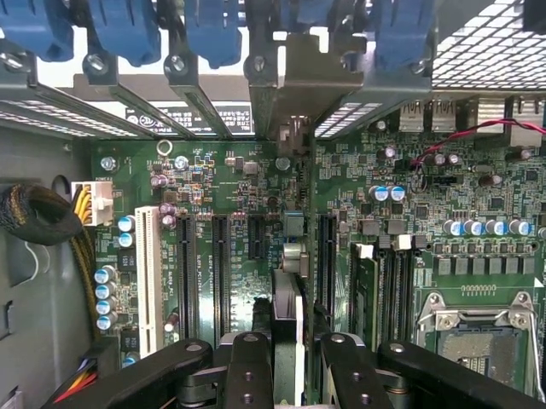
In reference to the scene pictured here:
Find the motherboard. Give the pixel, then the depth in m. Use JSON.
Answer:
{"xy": [214, 170], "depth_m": 0.194}

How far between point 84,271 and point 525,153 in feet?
0.850

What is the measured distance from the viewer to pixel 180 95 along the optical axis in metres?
0.096

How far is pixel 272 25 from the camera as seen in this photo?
0.082 m

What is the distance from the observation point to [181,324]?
19.7 cm

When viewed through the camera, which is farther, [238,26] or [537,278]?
[537,278]

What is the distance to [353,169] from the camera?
197 mm

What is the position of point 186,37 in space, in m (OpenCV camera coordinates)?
(-0.021, -0.041, 0.081)

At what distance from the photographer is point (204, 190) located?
195mm

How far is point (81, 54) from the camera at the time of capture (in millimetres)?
82

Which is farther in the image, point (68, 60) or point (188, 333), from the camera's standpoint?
point (188, 333)

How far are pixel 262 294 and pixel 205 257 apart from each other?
4.0 cm

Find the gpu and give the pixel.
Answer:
(288, 297)

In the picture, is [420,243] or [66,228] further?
[420,243]

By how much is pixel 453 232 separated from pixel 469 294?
0.138 feet

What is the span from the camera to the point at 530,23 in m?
0.070

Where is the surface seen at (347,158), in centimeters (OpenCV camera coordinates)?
(4.4, -2.9, 19.6)

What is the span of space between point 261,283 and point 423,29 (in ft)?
0.515

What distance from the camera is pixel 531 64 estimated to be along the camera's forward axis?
0.124m
